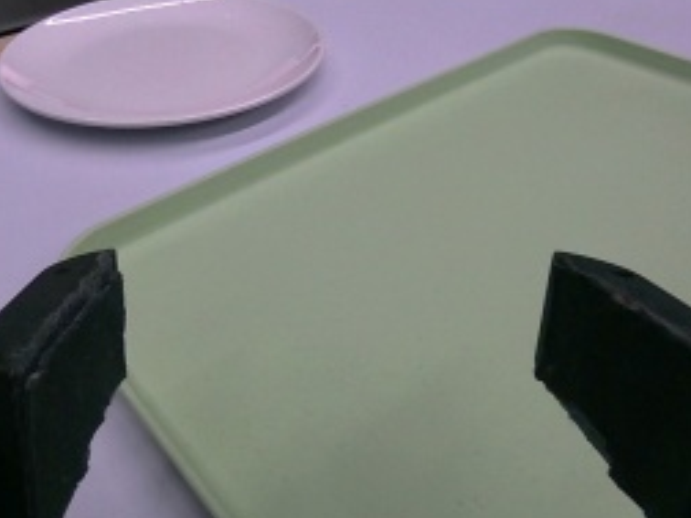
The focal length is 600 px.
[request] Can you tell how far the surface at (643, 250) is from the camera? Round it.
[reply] 27 cm.
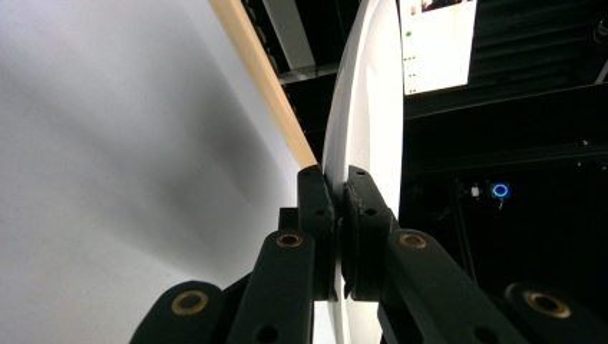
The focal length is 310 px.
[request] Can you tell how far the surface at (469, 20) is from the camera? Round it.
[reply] 149 cm.
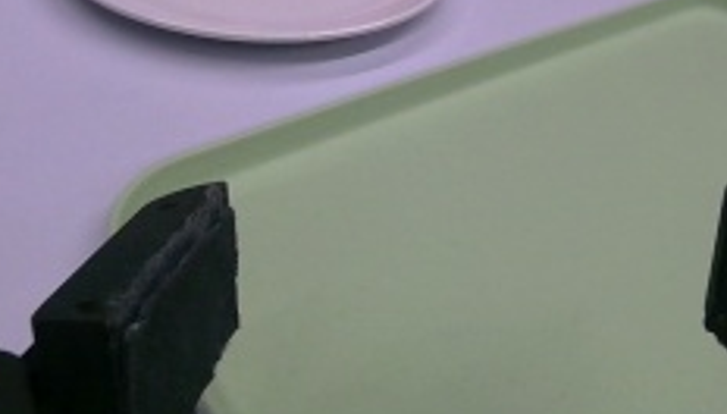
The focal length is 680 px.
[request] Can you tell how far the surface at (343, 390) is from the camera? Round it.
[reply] 19 cm.
